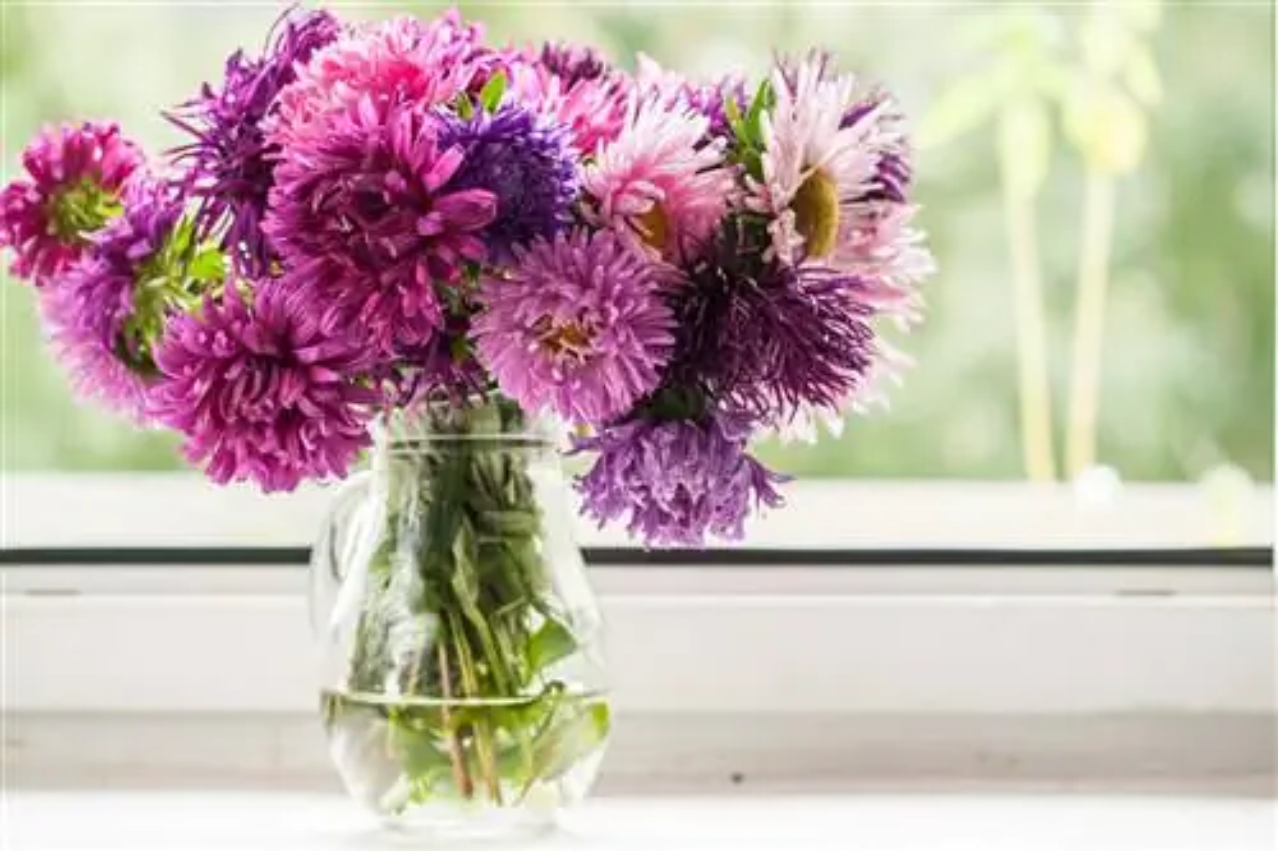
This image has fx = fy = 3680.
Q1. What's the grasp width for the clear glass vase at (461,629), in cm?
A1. 11.8 cm

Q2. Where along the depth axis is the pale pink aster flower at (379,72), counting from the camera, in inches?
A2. 56.9 in

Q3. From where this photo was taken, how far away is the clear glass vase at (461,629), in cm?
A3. 152.3 cm

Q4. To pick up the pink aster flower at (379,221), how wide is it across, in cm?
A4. 9.2 cm

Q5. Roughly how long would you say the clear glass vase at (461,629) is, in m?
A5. 0.178 m

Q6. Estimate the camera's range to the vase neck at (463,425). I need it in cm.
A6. 154.2 cm

